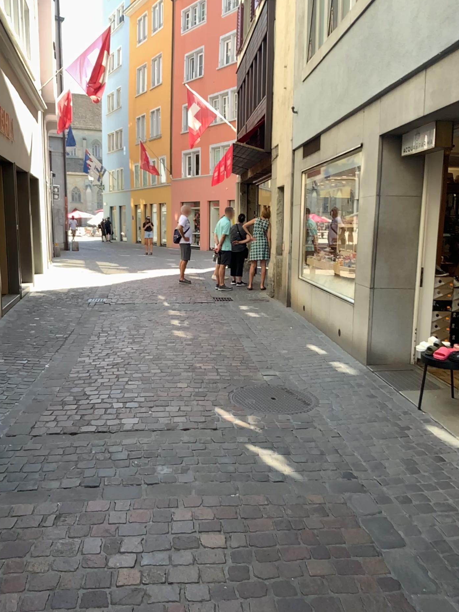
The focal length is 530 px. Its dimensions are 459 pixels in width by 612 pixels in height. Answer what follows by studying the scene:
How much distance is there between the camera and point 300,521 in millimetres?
2510

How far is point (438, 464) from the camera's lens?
3137 millimetres

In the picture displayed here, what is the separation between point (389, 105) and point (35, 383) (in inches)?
154

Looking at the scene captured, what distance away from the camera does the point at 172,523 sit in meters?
2.45

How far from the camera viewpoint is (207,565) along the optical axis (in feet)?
7.08

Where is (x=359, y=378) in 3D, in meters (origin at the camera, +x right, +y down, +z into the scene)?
(1.20, 0.67, 4.88)

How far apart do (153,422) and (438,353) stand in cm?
220

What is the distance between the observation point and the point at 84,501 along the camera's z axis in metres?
2.65

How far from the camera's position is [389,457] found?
324 centimetres

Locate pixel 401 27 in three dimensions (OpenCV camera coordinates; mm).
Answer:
(1387, -2251, 4232)

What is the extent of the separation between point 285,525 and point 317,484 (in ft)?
1.60

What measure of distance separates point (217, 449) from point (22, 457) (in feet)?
3.82

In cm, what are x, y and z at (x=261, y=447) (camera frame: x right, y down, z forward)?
(20, 90, 335)

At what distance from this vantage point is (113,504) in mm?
2626

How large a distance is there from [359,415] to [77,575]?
2.45 m

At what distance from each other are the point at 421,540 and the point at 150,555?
1.22 m

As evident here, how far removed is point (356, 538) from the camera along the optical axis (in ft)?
7.87

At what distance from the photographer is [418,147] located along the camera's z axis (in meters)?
4.42
